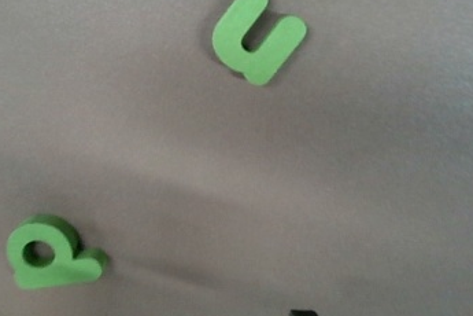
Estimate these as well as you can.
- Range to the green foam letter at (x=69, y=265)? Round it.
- 19 centimeters.
